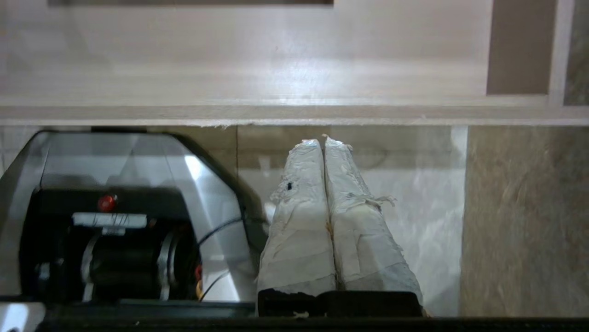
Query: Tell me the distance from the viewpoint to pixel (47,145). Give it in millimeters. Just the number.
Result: 477
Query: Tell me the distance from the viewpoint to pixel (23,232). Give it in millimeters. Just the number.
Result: 505
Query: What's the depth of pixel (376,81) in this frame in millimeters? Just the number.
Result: 455
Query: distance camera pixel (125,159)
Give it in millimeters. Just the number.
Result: 485
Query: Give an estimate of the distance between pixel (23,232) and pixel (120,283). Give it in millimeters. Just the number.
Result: 184
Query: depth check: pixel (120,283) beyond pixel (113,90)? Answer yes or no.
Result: yes
